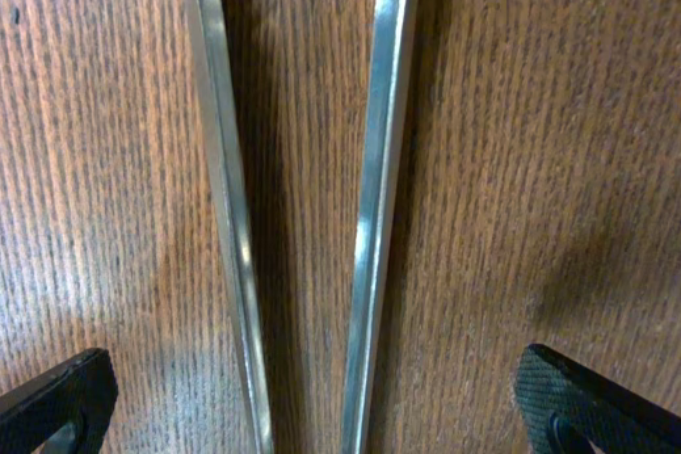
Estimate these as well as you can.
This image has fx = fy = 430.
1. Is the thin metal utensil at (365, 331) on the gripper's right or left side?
That's right.
